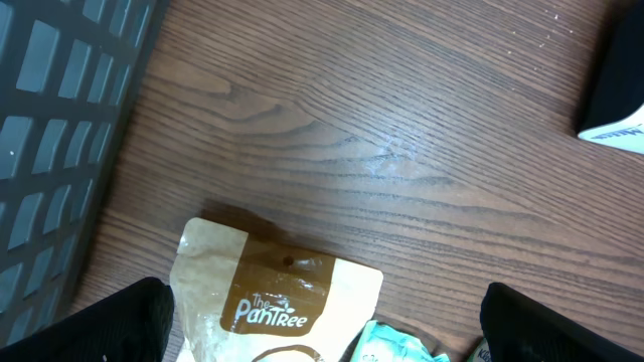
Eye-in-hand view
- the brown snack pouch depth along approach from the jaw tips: 97mm
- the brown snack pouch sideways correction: 32mm left
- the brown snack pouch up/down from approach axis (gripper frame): 102mm down
